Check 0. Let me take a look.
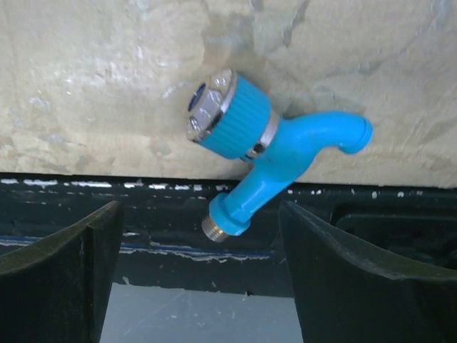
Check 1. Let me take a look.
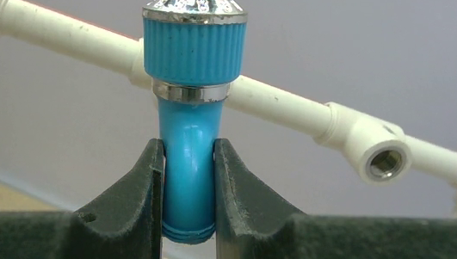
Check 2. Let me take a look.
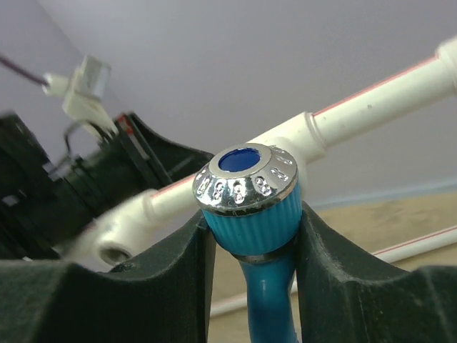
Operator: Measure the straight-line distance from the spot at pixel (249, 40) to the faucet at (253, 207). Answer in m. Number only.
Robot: 0.542
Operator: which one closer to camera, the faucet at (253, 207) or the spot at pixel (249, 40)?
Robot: faucet at (253, 207)
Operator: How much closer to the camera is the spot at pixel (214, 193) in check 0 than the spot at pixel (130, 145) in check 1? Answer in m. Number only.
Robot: 0.441
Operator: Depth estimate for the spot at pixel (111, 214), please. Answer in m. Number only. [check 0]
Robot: 0.126
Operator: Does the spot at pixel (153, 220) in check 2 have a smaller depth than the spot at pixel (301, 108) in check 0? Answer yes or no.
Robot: No
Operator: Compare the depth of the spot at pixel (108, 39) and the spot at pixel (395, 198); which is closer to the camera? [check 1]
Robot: spot at pixel (108, 39)
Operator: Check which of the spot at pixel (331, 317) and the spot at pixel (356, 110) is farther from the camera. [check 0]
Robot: spot at pixel (356, 110)
